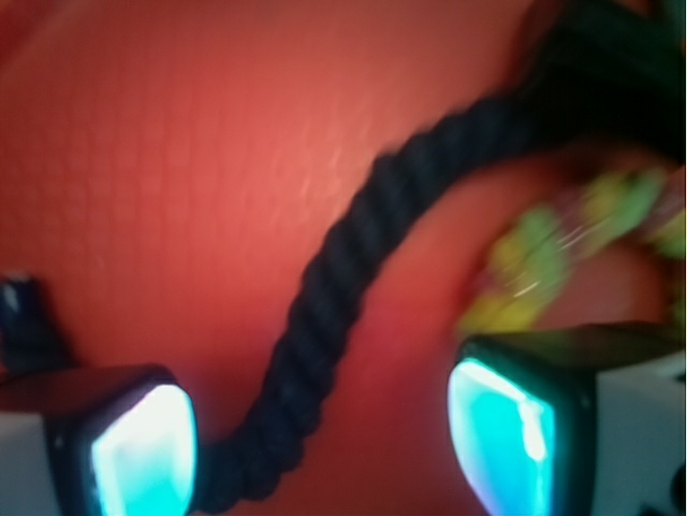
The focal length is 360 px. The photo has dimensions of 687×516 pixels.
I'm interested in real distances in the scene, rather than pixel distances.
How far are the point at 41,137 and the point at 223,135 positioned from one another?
0.057m

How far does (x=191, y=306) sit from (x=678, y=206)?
12.9 centimetres

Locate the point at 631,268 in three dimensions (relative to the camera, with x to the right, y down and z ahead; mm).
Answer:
(84, 1, 91)

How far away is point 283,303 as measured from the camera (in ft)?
0.315

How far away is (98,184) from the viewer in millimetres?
98

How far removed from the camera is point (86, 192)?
98mm

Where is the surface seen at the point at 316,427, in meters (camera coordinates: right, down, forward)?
(-0.003, 0.041, 0.088)

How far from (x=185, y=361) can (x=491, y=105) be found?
4.01 inches

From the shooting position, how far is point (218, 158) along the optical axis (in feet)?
0.318

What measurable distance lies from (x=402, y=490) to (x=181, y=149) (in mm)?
112

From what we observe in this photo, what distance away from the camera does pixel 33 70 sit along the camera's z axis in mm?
99

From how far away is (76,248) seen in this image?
3.86 inches

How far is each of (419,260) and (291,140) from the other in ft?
0.155

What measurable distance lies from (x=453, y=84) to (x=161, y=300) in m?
0.100

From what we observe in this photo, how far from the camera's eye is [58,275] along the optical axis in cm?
9.8

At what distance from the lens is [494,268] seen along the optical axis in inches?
3.20

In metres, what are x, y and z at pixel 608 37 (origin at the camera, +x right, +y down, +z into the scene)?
(0.055, -0.044, 0.061)

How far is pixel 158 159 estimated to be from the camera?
0.098 m
